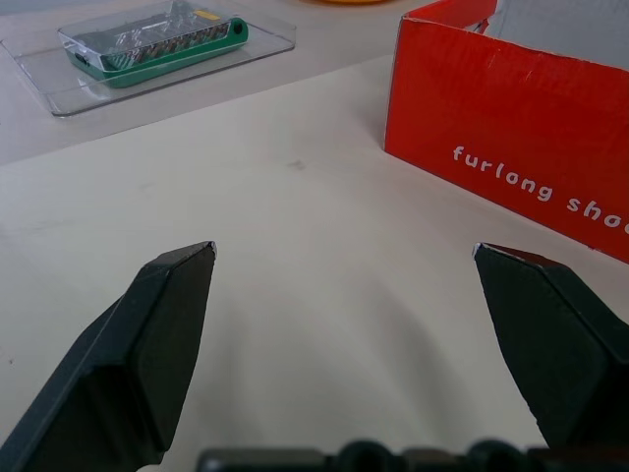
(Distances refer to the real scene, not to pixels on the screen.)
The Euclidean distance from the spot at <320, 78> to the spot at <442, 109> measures 153 millimetres.
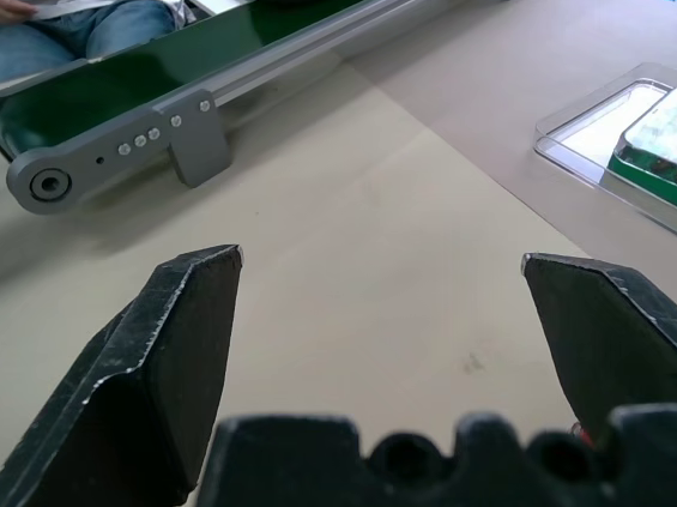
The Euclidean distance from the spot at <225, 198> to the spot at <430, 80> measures 230 millimetres.
